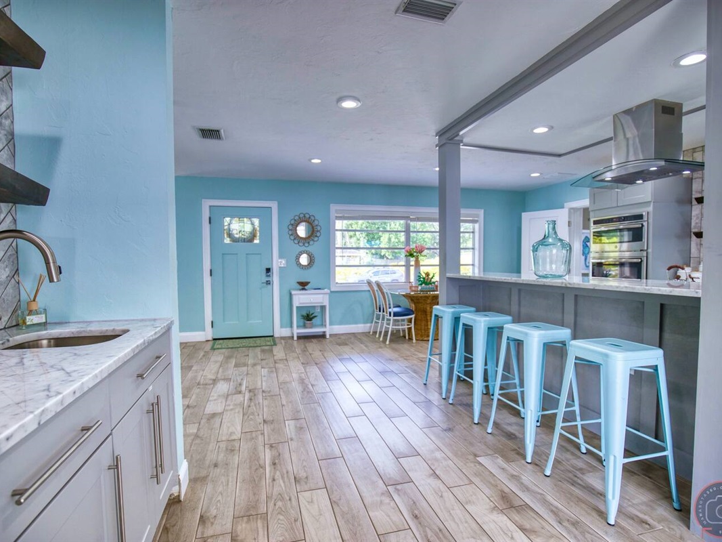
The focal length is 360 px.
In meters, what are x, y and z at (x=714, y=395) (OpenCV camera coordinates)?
(1.39, 0.49, 1.47)

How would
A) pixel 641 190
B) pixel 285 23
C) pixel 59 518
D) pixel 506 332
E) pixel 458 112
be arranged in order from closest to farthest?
pixel 59 518, pixel 285 23, pixel 506 332, pixel 458 112, pixel 641 190

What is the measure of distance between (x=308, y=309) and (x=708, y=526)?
4728 millimetres

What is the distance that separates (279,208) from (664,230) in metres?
4.84

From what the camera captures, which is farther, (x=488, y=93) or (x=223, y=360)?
(x=223, y=360)

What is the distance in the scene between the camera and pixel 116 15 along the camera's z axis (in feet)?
5.46

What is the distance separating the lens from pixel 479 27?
1.94 m

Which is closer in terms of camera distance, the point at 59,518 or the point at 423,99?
the point at 59,518

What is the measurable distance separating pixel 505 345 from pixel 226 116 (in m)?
2.81

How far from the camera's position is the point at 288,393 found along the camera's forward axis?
316cm

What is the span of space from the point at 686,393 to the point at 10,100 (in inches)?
140

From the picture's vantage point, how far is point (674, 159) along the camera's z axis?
2470mm

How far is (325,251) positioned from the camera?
569 cm

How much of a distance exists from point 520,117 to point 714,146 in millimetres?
1943

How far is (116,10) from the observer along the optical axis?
1665mm

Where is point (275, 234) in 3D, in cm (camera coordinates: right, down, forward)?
(-130, -55, 539)

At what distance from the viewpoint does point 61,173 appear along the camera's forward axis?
1.63 metres

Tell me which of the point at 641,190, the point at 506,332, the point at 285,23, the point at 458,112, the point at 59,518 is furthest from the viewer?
the point at 641,190

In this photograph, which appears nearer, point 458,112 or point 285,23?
point 285,23

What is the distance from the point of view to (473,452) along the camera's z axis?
86.8 inches

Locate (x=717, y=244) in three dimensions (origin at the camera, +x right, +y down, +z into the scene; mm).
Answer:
(1373, -100, 1437)

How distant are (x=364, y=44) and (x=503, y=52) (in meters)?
0.85

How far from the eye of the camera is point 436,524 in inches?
63.1
